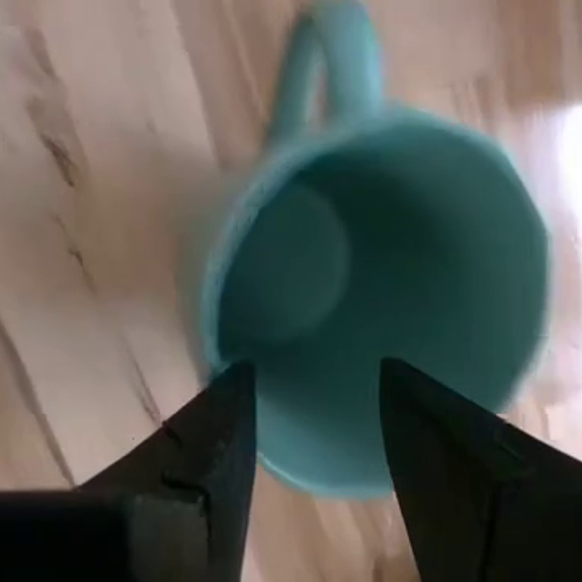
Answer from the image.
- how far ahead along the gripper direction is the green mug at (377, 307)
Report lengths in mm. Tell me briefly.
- Approx. 78 mm.
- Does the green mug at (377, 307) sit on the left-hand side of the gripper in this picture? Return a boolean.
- False
